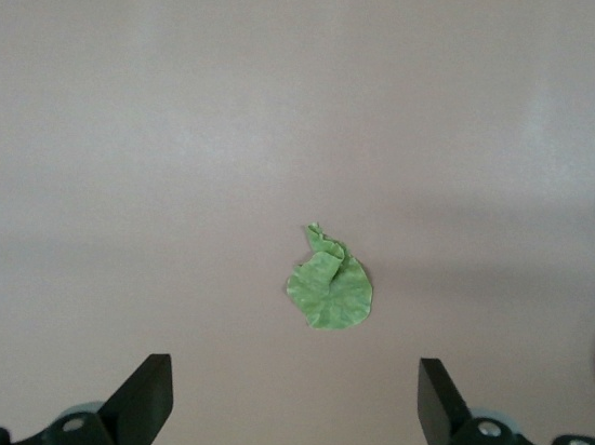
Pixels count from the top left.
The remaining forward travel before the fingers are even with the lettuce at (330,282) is 15.4 inches.
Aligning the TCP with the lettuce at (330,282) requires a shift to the right.
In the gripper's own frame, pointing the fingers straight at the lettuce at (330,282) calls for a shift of 0.8 inches right and 2.1 inches down.
